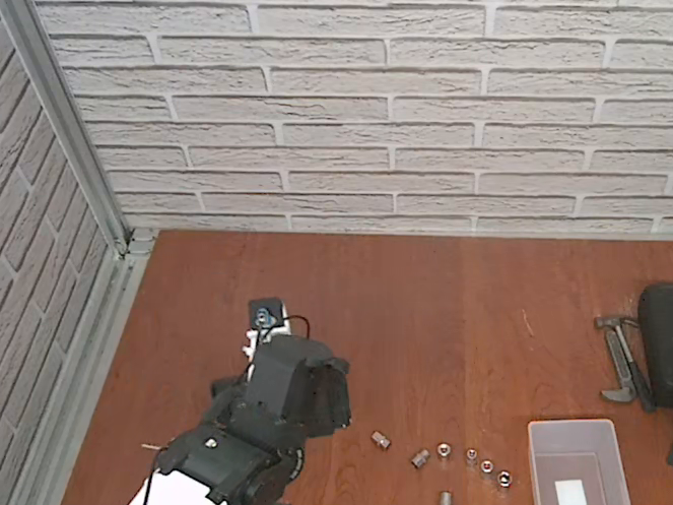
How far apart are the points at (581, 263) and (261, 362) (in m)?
0.722
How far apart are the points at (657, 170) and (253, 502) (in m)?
0.862
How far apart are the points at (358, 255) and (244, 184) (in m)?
0.216
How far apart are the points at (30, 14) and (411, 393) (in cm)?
70.4
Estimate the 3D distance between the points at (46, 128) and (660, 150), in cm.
91.1
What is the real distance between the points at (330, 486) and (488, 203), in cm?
53.5
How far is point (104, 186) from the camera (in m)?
1.168
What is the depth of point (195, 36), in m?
0.990
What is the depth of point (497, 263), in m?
1.207
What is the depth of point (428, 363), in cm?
107.6
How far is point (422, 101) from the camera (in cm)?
107.4
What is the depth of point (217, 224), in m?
1.256
